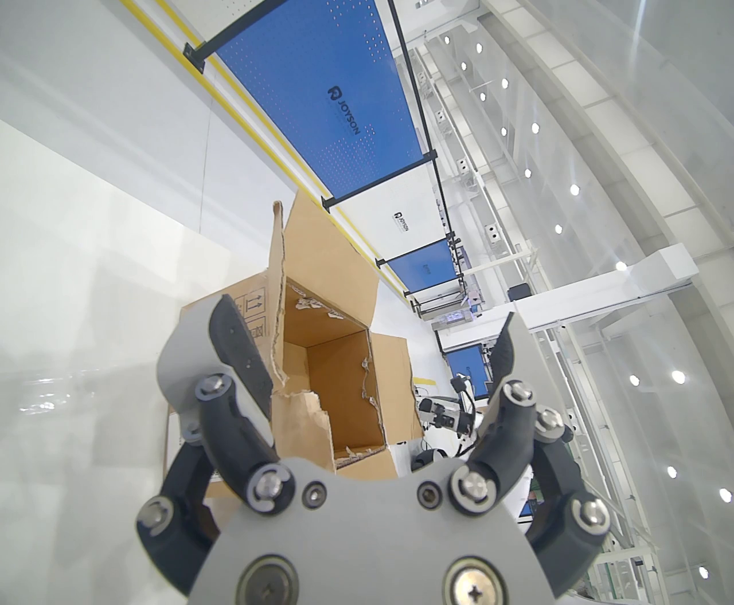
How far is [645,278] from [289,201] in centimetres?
708.3

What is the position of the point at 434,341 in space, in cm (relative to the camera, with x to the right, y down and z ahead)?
(137.5, 88.0, 623.4)

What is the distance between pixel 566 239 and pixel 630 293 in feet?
7.156

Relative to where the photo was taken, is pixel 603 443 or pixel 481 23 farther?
pixel 481 23

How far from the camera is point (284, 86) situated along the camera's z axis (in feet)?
5.603

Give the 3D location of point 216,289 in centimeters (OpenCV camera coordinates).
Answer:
(-26.3, -2.2, 45.0)

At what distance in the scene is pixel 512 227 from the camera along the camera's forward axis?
7758mm

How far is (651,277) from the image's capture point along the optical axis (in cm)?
524.0

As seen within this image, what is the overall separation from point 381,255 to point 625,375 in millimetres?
7382

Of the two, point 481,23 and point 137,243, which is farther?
point 481,23

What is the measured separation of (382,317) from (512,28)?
9490mm

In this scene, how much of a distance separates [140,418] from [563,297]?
7.286 m

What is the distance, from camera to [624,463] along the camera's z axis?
20.189ft

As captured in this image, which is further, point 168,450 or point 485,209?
point 485,209

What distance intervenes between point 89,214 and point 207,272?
163mm

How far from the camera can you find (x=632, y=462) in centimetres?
610.3

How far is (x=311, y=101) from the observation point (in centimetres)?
181.4

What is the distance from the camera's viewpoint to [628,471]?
19.950ft

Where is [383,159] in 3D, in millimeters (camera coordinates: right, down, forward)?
(83, -1212, 2301)

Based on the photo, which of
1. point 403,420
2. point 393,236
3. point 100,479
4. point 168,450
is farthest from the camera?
point 393,236

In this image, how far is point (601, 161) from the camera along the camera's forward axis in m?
6.187

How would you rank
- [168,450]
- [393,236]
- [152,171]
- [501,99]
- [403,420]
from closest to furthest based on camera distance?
[168,450], [403,420], [152,171], [393,236], [501,99]

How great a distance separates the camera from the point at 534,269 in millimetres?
7320
